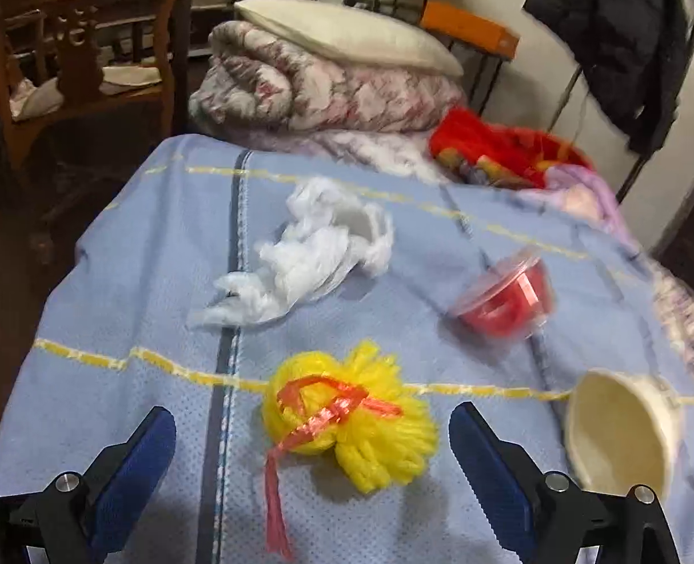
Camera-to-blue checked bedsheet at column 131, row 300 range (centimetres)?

13.9 centimeters

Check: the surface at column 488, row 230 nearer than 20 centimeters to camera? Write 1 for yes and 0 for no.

0

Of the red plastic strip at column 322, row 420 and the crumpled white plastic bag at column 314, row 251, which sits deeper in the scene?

the crumpled white plastic bag

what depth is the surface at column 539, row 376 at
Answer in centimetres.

16.5 centimeters

